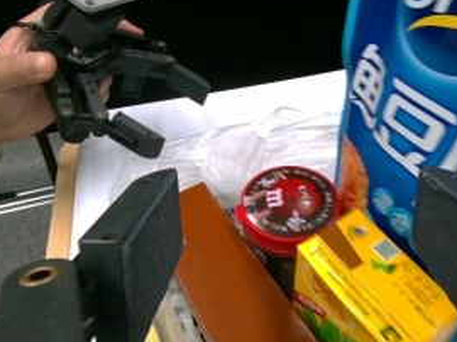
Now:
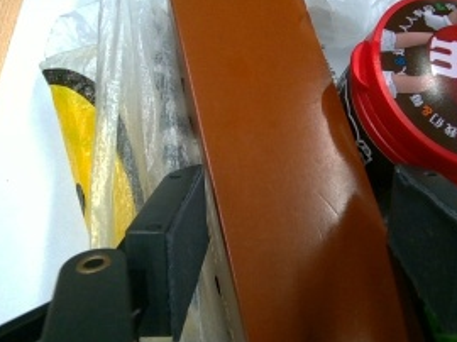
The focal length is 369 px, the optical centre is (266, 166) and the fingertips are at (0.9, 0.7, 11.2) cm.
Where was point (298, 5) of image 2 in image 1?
[209, 197]
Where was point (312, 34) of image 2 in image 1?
[218, 208]
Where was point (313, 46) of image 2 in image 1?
[220, 214]
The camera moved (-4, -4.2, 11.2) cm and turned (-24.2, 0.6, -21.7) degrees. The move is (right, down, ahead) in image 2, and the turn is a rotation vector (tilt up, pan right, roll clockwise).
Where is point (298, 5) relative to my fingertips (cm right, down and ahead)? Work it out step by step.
Match in image 1: (209, 197)
Lens distortion: small
With the camera's turn undone = (209, 197) rotated by (24.2, -0.6, 21.7) degrees = (224, 13)
Parallax in x = 224 − 298 = -74 px
Pixels from centre = 224 − 266 = -42 px
Depth = (focal length × move right − pixels from centre × move ahead) ÷ parallax = (369 × (-4) − (-42) × 11.2) ÷ (-74) = (-1476 − (-470.4)) ÷ (-74) = -1005.6 ÷ (-74) = 13.6 cm
Right of the camera = (x − centre x) × depth ÷ focal length = (298 − 266) × 13.6 ÷ 369 = 1.2 cm
Down from the camera = (y − centre y) × depth ÷ focal length = (5 − 166) × 13.6 ÷ 369 = -5.9 cm
Offset = (right, down, depth) − fingertips = (1.2, -5.9, 13.6) − (0.9, 0.7, 11.2) = (0.3, -6.6, 2.4) cm
Between the fingers? no
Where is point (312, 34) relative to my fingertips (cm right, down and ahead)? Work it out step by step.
Match in image 1: (218, 208)
Lens distortion: small
With the camera's turn undone = (218, 208) rotated by (24.2, -0.6, 21.7) degrees = (229, 29)
Parallax in x = 229 − 312 = -83 px
Pixels from centre = 229 − 266 = -37 px
Depth = (focal length × move right − pixels from centre × move ahead) ÷ parallax = (369 × (-4) − (-37) × 11.2) ÷ (-83) = (-1476 − (-414.4)) ÷ (-83) = -1061.6 ÷ (-83) = 12.8 cm
Right of the camera = (x − centre x) × depth ÷ focal length = (312 − 266) × 12.8 ÷ 369 = 1.6 cm
Down from the camera = (y − centre y) × depth ÷ focal length = (34 − 166) × 12.8 ÷ 369 = -4.6 cm
Offset = (right, down, depth) − fingertips = (1.6, -4.6, 12.8) − (0.9, 0.7, 11.2) = (0.7, -5.3, 1.6) cm
Between the fingers? no
